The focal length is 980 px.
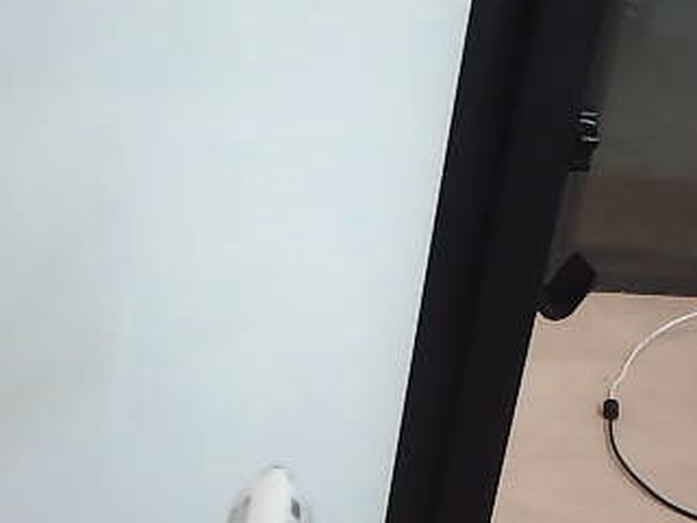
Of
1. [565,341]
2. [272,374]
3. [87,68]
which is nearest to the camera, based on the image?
[87,68]

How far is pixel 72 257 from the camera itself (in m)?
0.31

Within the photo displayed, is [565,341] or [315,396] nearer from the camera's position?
[315,396]

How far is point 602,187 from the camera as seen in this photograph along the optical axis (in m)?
2.09

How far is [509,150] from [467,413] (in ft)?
0.32

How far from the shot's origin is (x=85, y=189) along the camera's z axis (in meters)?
0.30

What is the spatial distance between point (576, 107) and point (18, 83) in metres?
0.17

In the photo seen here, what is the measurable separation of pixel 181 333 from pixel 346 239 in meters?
0.06

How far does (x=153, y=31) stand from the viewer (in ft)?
0.93

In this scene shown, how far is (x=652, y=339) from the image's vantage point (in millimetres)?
2049

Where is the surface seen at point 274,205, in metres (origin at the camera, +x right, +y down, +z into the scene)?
(-0.024, -0.018, 0.313)

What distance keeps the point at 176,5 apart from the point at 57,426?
152 millimetres

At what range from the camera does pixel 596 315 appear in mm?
2109

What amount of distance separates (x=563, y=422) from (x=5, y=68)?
1560 mm

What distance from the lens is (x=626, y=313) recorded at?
2.14 m

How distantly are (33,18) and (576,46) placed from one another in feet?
0.51

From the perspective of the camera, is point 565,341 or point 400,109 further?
point 565,341

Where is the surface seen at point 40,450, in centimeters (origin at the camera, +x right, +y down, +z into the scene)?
(-10.8, 6.6, 34.4)

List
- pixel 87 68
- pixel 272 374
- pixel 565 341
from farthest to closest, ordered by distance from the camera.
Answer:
pixel 565 341 > pixel 272 374 > pixel 87 68

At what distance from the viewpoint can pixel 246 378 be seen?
34.1cm

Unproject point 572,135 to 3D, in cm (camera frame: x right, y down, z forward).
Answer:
(6.7, -3.8, 29.7)

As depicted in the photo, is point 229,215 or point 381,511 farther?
point 381,511

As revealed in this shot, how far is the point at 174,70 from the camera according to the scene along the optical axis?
0.29 metres
